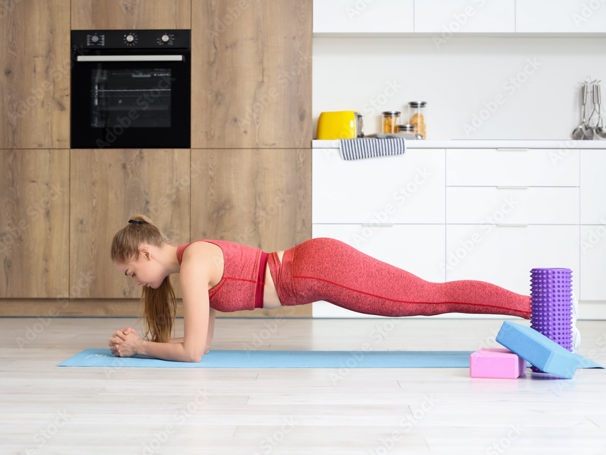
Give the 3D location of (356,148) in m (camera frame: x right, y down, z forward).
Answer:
(0.31, -0.45, 3.40)

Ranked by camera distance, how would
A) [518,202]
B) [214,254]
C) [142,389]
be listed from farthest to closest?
[518,202]
[214,254]
[142,389]

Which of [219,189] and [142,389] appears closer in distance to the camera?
[142,389]

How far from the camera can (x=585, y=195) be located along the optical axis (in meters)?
3.36

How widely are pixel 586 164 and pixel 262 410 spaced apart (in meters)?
2.70

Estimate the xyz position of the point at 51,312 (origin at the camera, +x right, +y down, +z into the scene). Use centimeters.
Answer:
(-144, 49, 349)

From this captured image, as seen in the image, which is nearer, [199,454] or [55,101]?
[199,454]

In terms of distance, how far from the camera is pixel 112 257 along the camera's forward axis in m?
1.99

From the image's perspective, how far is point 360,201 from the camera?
3.41 metres

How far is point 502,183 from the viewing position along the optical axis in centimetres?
339

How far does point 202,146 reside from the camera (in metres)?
3.44

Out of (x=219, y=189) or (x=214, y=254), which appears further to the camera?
(x=219, y=189)

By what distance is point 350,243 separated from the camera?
3409 mm

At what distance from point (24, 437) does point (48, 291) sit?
2.42 m

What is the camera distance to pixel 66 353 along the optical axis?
2.22 meters

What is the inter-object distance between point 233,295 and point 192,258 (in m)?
0.20

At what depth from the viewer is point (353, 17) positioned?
3614 millimetres

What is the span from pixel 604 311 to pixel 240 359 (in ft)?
7.64

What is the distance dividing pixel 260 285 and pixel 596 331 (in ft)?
5.94

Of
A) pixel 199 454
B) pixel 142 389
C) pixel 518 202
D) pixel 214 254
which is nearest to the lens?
pixel 199 454

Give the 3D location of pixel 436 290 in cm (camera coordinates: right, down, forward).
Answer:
(45, 21, 202)

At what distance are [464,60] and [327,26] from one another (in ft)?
3.27

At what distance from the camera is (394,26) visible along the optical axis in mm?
3636
